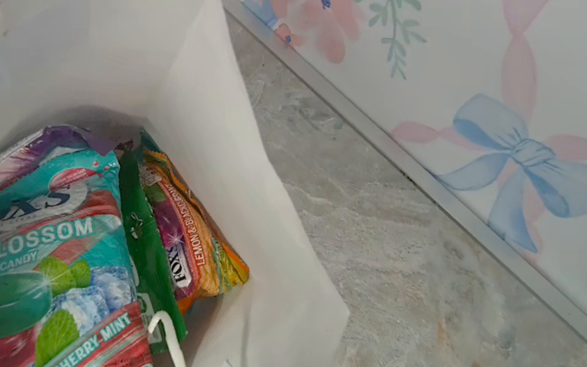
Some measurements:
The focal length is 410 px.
Q1. I'm wondering how far the spot at (x=437, y=27) is from the spot at (x=523, y=86).
A. 179mm B. 86mm C. 371mm
A1. B

Q2. Depth comparison between the spot at (x=374, y=187) and the spot at (x=138, y=173): which is farther?
A. the spot at (x=374, y=187) B. the spot at (x=138, y=173)
A2. A

Q3. depth from camera for the spot at (x=523, y=86)
A. 417mm B. 252mm C. 153mm
A3. A

Q4. Say the depth of the spot at (x=519, y=343).
A. 455mm B. 208mm C. 997mm D. 95mm
A4. A

Q5. Say the depth of the spot at (x=159, y=7).
A. 74mm B. 151mm C. 307mm D. 624mm
A5. B

Q6. Please determine how far apart the spot at (x=429, y=224) and the spot at (x=374, y=187) are.
A. 513mm B. 132mm C. 260mm D. 67mm
A6. D

